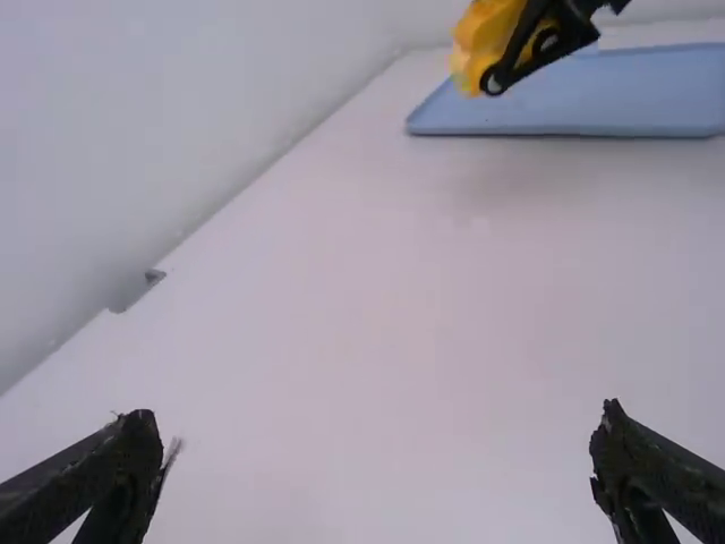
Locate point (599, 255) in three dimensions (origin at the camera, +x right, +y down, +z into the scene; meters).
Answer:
(0.184, -0.017, 0.355)

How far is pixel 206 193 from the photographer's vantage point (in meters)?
0.58

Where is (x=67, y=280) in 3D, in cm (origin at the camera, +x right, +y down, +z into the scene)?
(-31.1, 0.4, 44.6)

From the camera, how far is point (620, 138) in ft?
1.60

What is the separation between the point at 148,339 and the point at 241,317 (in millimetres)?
90

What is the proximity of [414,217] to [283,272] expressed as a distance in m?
0.14

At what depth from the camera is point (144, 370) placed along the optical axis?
1.219 ft

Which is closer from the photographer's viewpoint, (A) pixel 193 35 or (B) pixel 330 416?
(B) pixel 330 416

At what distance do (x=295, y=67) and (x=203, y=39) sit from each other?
0.18 m

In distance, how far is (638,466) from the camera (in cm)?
7.9

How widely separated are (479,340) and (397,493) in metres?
0.12

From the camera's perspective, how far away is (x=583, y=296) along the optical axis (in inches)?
12.88

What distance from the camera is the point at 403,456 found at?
0.26 meters

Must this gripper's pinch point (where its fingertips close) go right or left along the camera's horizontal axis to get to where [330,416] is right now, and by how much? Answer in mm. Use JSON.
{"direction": "left", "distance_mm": 29}

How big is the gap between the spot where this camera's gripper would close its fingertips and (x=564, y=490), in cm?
18.5

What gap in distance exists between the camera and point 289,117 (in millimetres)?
704

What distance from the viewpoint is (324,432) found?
0.29 m

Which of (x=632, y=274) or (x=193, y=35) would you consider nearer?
(x=632, y=274)

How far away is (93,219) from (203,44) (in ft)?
0.85

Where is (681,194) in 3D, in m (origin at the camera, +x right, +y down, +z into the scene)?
(0.276, -0.073, 0.391)

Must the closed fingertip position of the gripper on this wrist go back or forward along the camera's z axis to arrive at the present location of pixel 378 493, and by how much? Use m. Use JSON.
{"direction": "forward", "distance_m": 0.155}

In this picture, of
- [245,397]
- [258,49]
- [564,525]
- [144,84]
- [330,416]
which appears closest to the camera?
[564,525]

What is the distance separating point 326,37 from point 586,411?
72.2 centimetres

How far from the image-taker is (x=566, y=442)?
24.8 cm

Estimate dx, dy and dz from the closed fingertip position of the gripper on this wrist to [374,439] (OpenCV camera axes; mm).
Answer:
(1, 67, 181)

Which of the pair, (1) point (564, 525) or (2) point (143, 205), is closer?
(1) point (564, 525)

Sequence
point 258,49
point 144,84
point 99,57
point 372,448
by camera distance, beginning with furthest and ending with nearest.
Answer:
point 258,49
point 144,84
point 99,57
point 372,448
